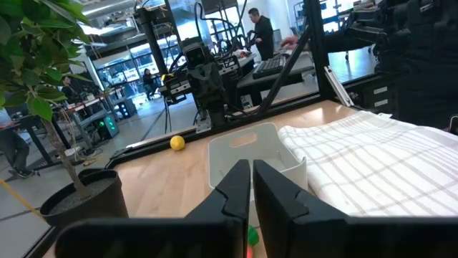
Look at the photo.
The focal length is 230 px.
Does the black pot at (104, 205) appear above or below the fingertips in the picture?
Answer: The black pot at (104, 205) appears below the fingertips in the picture.
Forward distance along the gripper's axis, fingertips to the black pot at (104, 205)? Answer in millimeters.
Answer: Looks like 199 millimeters.
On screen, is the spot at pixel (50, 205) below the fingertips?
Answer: Yes.
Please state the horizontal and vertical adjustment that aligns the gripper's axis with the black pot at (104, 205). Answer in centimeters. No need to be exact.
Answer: The gripper should go 21 centimeters left and 17 centimeters down.
